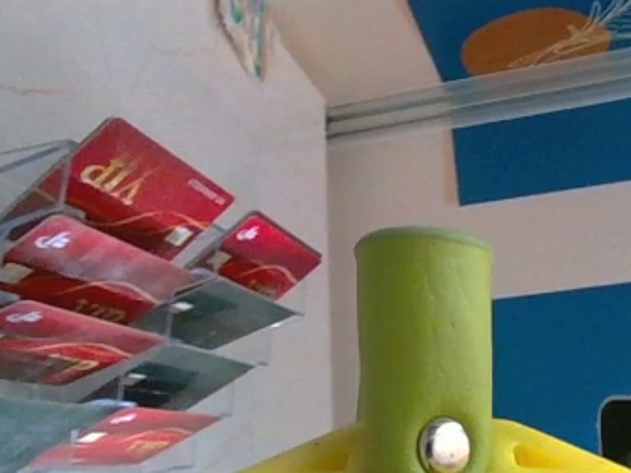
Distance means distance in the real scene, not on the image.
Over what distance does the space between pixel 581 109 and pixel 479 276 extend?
2.592ft

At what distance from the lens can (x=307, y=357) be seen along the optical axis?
67.2 cm

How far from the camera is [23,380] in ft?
1.028

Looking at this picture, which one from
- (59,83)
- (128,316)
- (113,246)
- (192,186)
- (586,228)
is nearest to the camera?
(113,246)

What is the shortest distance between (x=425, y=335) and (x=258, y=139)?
57.5 cm

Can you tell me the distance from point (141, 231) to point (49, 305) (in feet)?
0.137

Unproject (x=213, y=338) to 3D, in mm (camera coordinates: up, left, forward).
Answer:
(-52, 51, 396)

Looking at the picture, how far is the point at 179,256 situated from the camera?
33.2 cm

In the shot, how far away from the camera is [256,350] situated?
571mm

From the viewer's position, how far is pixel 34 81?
0.386 metres

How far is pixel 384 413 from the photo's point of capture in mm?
74

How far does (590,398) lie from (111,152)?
0.592 meters

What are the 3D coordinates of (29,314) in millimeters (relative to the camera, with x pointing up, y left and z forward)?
(-25, 94, 261)

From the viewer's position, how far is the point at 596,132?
78.5cm

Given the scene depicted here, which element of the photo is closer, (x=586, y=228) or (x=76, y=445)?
(x=76, y=445)

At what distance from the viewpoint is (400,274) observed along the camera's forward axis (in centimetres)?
7.6

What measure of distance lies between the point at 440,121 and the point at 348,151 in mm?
116

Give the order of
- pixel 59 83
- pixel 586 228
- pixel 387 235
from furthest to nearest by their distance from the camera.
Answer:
pixel 586 228 → pixel 59 83 → pixel 387 235

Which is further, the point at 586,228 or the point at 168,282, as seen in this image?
the point at 586,228

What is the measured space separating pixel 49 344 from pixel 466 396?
0.245 meters

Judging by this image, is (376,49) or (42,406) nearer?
(42,406)

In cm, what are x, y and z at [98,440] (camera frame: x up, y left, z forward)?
(-9.0, 9.5, 35.2)

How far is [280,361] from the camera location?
0.619 meters
